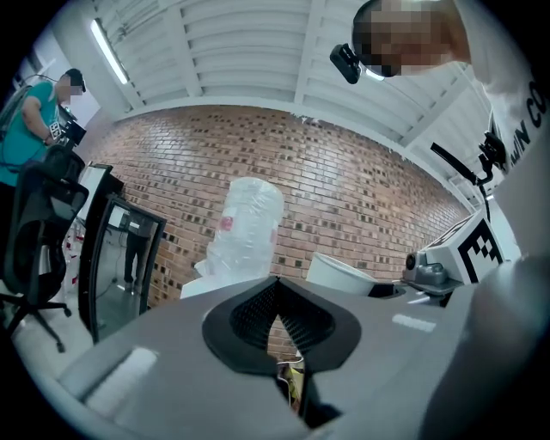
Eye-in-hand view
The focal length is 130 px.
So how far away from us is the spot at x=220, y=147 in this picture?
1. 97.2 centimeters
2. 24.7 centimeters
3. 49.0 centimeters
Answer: 1.
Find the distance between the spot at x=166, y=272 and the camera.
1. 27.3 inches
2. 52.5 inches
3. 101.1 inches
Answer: 1.
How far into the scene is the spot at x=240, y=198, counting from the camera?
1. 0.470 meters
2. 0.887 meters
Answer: 1.
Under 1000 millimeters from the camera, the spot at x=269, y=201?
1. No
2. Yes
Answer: 2.
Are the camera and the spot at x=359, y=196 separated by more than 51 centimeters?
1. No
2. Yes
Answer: 2.
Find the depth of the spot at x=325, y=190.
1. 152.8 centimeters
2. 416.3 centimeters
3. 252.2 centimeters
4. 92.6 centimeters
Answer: 4.
